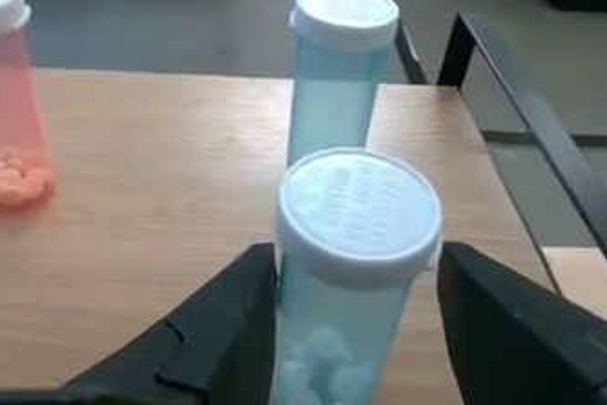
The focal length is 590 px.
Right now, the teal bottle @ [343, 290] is 18 millimetres from the gripper tips.
